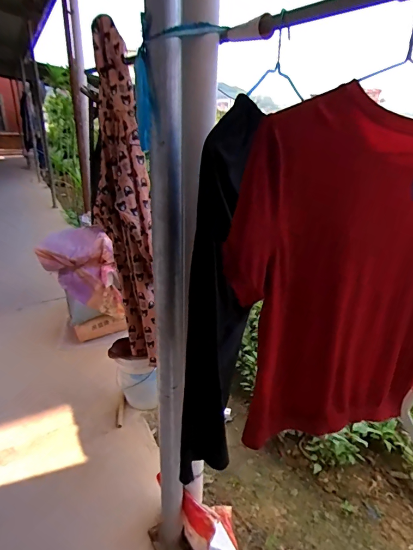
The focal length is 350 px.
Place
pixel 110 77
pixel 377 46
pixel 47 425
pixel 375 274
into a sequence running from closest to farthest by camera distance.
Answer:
1. pixel 375 274
2. pixel 377 46
3. pixel 110 77
4. pixel 47 425

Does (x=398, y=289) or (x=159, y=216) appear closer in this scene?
(x=398, y=289)

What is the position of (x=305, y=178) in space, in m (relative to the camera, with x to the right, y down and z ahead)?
(0.126, -0.123, 0.445)

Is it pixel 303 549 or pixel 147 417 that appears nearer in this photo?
pixel 303 549

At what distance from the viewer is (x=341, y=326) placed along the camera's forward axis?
0.56 metres

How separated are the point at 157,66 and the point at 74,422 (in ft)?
5.40

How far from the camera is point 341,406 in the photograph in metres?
0.64

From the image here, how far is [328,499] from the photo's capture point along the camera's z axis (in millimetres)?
1542

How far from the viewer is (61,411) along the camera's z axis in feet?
5.85

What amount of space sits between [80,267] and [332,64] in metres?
1.96

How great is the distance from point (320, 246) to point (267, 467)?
1537mm

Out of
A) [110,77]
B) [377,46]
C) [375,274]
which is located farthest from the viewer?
[110,77]

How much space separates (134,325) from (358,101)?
4.500 feet

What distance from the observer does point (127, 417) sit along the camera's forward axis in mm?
1826

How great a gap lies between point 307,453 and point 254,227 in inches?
63.73

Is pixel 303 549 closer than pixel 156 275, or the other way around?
pixel 156 275

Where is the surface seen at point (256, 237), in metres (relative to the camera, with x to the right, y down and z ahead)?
(0.064, -0.048, 0.443)

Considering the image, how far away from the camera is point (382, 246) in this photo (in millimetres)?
534

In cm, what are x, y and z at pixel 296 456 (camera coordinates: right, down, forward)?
(44.0, 88.6, 170.7)

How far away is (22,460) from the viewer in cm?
156.5

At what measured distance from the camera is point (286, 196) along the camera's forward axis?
44.4cm

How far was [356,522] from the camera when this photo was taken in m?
1.45

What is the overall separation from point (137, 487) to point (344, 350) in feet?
3.91
